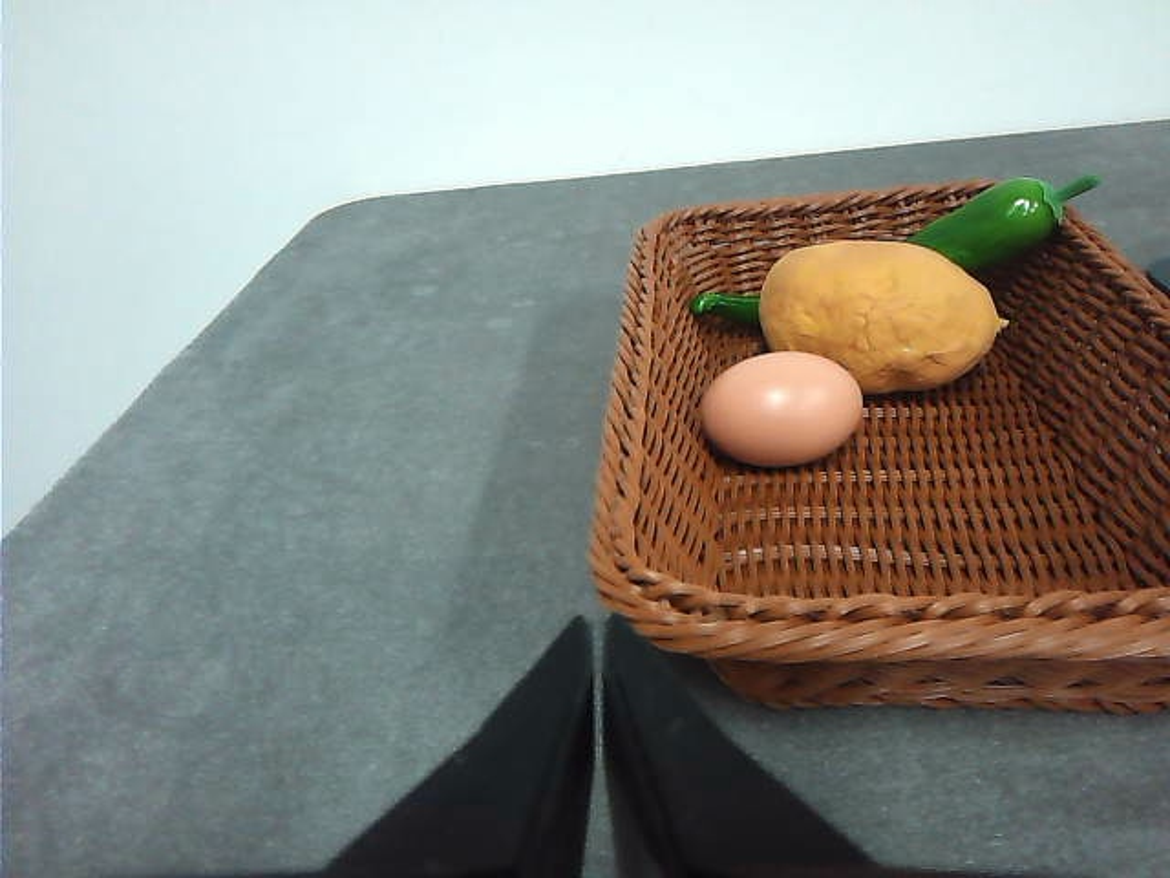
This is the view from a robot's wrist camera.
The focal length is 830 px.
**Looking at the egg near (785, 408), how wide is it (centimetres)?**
5.9 centimetres

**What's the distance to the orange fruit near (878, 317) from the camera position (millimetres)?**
318 millimetres

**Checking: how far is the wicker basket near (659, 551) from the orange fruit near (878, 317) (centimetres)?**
14.2 centimetres

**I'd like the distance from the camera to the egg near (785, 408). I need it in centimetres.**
29.6 centimetres

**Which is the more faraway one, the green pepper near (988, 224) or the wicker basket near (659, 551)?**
The green pepper

